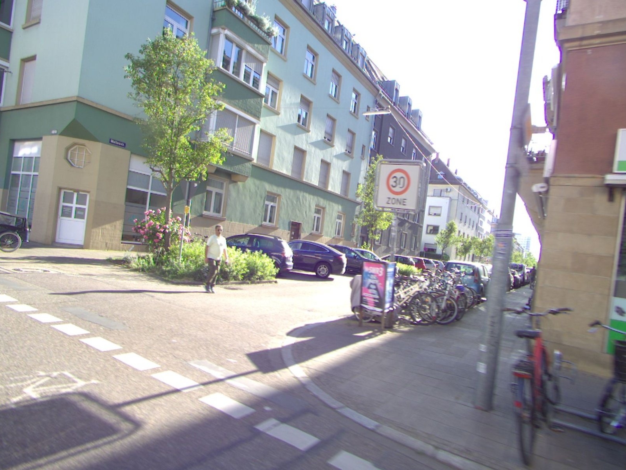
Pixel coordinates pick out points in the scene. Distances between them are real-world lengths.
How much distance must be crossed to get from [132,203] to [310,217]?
13430 mm

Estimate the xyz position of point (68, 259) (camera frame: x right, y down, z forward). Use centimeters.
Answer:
(-753, 72, 1201)

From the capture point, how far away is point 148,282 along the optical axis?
1005cm

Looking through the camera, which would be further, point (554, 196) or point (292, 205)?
point (292, 205)

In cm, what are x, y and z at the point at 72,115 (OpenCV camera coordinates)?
(-866, -413, 1416)

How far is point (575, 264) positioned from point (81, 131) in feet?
51.9

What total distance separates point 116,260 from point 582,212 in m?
12.7

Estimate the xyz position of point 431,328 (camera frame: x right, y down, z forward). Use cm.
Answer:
(247, 185, 793)

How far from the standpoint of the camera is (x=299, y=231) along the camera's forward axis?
26890 millimetres

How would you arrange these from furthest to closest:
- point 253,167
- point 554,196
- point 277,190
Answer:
point 277,190 > point 253,167 > point 554,196

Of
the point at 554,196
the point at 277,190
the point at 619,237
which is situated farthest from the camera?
the point at 277,190

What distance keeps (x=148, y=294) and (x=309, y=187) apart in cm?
1992

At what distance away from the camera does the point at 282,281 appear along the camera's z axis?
49.3 ft

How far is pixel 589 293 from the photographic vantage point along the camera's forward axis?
18.6 ft

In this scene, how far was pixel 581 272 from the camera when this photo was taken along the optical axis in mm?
5732

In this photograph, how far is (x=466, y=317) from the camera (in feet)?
33.1

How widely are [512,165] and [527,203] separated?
25.4ft

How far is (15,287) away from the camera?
22.9 ft

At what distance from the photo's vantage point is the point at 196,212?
19.0m

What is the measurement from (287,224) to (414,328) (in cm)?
1820

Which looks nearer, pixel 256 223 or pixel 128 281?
pixel 128 281

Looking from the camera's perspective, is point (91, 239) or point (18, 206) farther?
point (18, 206)

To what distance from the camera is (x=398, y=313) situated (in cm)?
817
